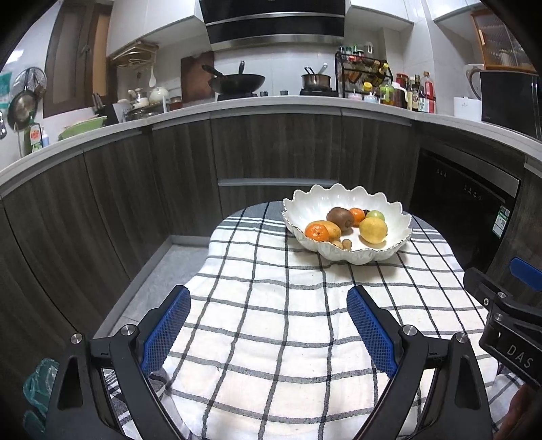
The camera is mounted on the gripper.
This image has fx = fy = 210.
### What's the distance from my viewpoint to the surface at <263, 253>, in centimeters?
~40.9 centimeters

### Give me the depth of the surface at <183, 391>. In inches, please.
~6.8 inches

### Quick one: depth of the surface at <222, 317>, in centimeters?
~27.7 centimeters

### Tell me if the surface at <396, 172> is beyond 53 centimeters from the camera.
yes

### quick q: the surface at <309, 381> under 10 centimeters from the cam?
no

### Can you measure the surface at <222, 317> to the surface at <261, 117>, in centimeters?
~81.9 centimeters

